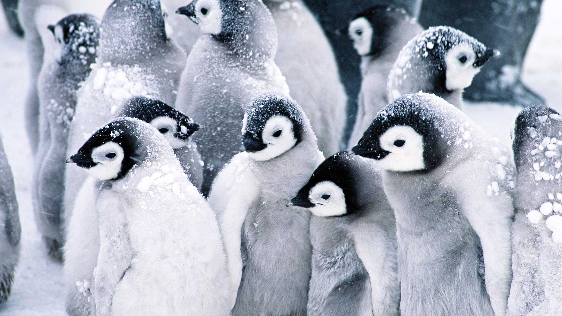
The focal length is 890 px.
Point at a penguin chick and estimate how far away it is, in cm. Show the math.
Pixel: (59, 118)
Edges: (49, 253), (75, 14)
Size in the image = sqrt((75 - 49)^2 + (253 - 14)^2) = 240 px
Actual size ≈ 43.0 cm
Depth = focal length * actual size / size in the image = 890 * 43.0 / 240 = 159.5 cm
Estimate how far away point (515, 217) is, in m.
1.103
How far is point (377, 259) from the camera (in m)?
1.181
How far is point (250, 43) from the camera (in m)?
1.454
